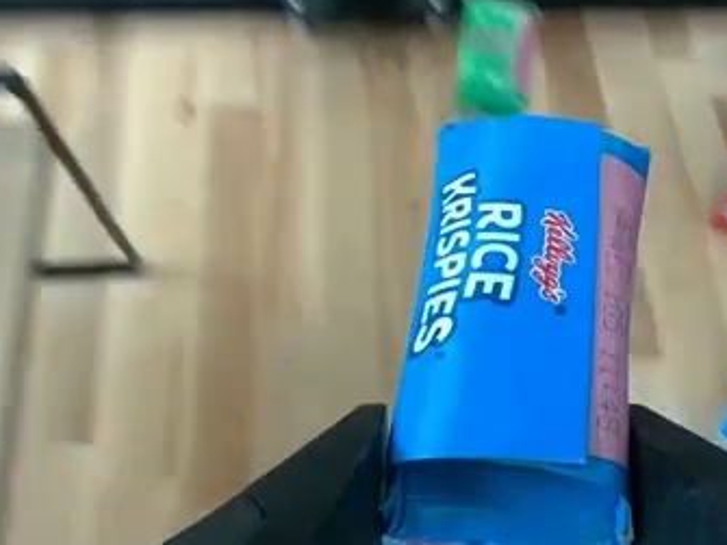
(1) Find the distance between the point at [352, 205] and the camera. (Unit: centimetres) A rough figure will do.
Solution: 50 centimetres
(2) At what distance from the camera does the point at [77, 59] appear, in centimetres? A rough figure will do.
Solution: 56 centimetres
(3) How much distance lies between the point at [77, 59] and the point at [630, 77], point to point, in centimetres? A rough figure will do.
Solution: 42 centimetres
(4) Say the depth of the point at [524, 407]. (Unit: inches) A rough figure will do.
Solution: 3 inches
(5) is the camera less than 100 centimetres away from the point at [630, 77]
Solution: yes
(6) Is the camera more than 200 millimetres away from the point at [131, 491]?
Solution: yes
